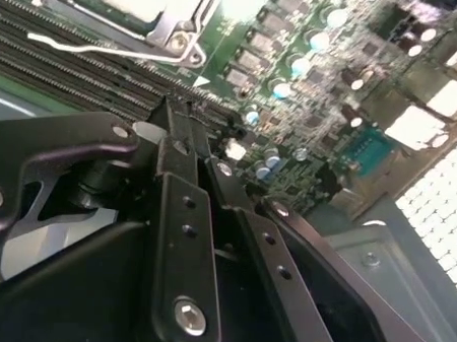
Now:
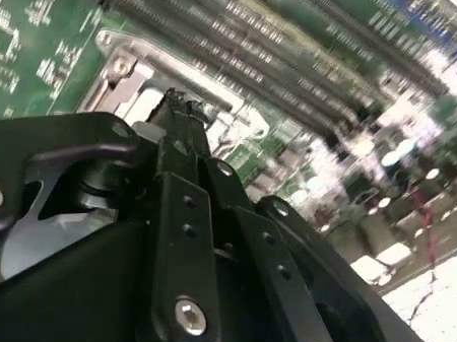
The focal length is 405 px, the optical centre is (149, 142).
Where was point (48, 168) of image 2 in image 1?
on the gripper
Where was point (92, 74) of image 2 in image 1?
out of view
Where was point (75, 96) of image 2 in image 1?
out of view
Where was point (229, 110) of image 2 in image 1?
out of view
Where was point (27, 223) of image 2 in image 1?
on the gripper
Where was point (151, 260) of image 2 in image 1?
on the gripper
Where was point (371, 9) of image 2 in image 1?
out of view
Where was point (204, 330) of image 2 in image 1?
on the gripper
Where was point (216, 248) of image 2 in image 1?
on the gripper
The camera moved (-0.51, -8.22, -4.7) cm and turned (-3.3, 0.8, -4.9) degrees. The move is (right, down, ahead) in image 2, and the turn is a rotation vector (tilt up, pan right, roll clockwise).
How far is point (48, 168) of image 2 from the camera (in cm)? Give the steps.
Same point in image 1: it moves with the camera, so can't triangulate
Depth ≈ 9.1 cm
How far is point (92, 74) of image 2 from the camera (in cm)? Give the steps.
Same point in image 1: out of view, so can't triangulate
Depth ≈ 20.4 cm
